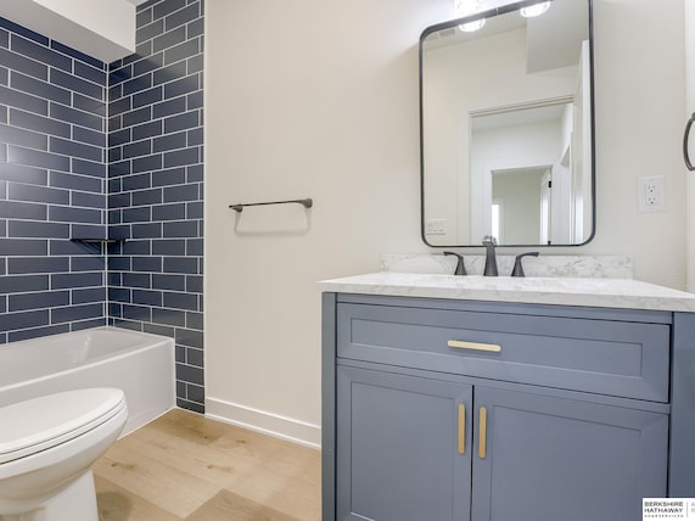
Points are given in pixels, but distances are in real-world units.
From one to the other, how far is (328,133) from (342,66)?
0.32 m

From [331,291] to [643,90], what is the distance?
1.26 m

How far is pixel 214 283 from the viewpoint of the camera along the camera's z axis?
6.65 ft

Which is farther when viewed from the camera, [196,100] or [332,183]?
[196,100]

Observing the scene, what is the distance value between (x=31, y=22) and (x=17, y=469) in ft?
7.81

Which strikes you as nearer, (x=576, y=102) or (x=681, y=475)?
(x=681, y=475)

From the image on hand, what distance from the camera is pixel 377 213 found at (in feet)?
5.27

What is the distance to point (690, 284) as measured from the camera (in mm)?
1139

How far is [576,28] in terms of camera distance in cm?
126

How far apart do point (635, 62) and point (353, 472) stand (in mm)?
1654

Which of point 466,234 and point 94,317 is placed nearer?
point 466,234

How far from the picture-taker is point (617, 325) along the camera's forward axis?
2.61ft

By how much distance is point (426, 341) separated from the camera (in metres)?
0.98

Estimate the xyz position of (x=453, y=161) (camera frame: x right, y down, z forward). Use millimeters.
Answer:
(441, -414, 1458)

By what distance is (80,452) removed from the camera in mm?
1000

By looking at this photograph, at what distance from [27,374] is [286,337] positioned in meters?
1.54

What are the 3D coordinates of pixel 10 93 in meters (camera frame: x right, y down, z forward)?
(-1.92, -0.95, 1.94)

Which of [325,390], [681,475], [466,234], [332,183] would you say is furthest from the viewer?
[332,183]

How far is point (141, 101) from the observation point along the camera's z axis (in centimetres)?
225

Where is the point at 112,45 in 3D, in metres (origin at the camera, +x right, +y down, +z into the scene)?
(-1.51, -1.38, 2.19)

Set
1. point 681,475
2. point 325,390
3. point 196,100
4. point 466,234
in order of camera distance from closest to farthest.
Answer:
point 681,475, point 325,390, point 466,234, point 196,100

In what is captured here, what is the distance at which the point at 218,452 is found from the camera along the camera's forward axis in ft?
5.58

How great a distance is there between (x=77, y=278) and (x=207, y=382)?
1.17 meters
